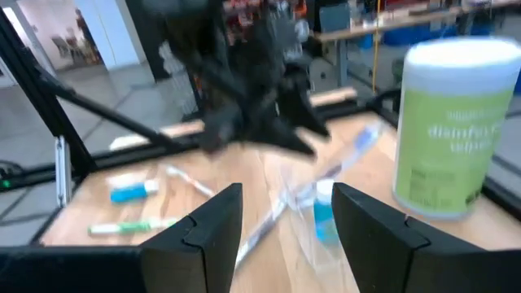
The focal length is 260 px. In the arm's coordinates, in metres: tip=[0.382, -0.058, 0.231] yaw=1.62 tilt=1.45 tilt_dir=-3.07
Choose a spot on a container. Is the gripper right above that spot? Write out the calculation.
Container: pixel (460, 69)
Where the gripper would land: below the image
Error right in the image ≈ 0.184 m
Error up in the image ≈ 0.173 m
Image right, in the arm's axes = (cos(yaw), sin(yaw)) = (cos(1.62), sin(1.62)) = (-0.049, 0.999)
Image up, in the arm's axes = (-sin(yaw), cos(yaw)) = (-0.999, -0.049)
Move = error right × image right + error up × image up = 0.184 × (-0.049, 0.999) + 0.173 × (-0.999, -0.049) = (-0.182, 0.175) m
New position = tip + move = (0.382, -0.058) + (-0.182, 0.175) = (0.200, 0.117) m
Length of the move = √((-0.182)² + 0.175²) = 0.252 m
Lined up (within 0.02 m)? 0.252 ≥ 0.02, so no
